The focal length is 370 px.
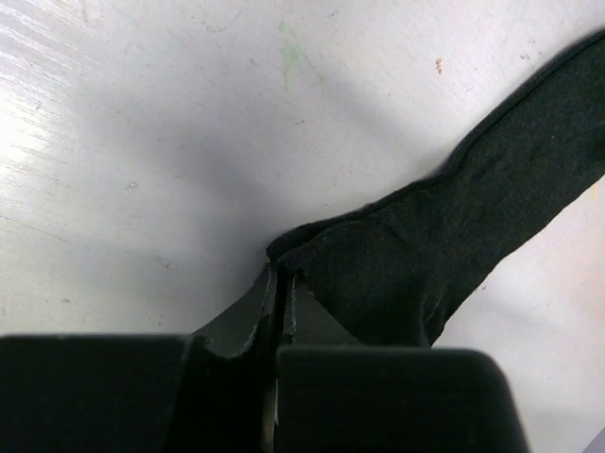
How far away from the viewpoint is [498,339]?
0.889ft

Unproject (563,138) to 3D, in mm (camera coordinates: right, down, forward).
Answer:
(137, -47, 191)

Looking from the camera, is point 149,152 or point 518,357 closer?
point 149,152

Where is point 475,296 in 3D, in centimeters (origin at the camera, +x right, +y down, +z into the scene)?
(11.1, 4.3, 23.3)

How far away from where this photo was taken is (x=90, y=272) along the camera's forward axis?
128 mm

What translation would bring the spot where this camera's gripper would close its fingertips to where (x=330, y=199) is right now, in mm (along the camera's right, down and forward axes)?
(18, -30, 6)

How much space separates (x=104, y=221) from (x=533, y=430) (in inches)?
18.68

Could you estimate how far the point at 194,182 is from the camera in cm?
12.9

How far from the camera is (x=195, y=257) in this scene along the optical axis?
5.58 inches

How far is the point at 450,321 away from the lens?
0.233 metres

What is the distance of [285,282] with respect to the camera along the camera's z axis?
0.122 m

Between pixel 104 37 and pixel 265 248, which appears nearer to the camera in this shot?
pixel 104 37

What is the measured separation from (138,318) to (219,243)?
0.043 metres

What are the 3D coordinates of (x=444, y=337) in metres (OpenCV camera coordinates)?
(0.093, 0.070, 0.239)

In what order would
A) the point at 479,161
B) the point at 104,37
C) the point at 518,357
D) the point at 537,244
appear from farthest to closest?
the point at 518,357 > the point at 537,244 > the point at 479,161 > the point at 104,37

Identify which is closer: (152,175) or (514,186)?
(152,175)

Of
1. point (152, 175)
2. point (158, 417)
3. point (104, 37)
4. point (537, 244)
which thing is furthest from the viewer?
point (537, 244)

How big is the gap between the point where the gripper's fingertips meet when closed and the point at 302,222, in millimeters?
22

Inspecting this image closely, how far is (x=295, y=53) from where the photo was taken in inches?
4.86

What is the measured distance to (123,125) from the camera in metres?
0.112

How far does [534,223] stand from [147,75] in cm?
21.2

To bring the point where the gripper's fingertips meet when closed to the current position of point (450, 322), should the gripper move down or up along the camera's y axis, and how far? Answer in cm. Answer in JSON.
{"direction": "down", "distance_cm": 4.2}

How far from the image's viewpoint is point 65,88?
10.2 cm

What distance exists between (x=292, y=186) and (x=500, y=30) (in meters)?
0.109

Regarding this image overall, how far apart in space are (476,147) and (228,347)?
0.154 metres

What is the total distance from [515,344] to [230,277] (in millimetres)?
250

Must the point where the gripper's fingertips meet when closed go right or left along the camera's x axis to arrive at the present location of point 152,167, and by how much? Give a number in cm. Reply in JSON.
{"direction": "left", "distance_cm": 4.3}
